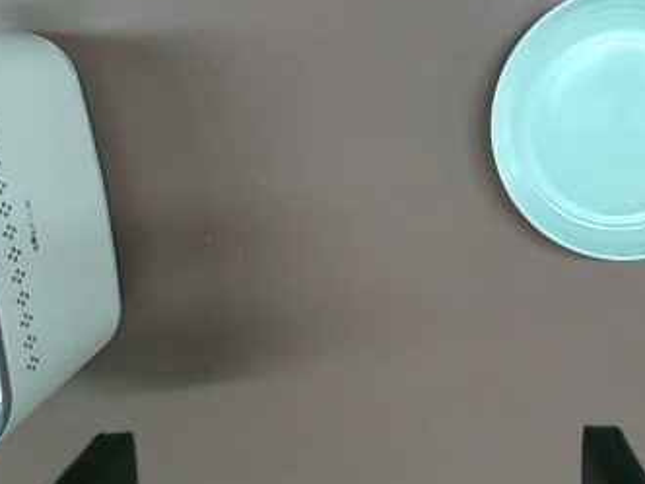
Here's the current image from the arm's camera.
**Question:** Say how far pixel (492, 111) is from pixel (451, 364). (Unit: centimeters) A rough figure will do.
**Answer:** Approximately 20 centimetres

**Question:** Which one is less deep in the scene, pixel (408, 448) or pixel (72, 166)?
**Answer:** Pixel (72, 166)

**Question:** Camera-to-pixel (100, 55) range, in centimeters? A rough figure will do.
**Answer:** Approximately 57 centimetres

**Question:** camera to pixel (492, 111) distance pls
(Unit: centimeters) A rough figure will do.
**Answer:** Approximately 52 centimetres

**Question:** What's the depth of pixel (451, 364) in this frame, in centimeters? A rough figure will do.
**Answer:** Approximately 59 centimetres

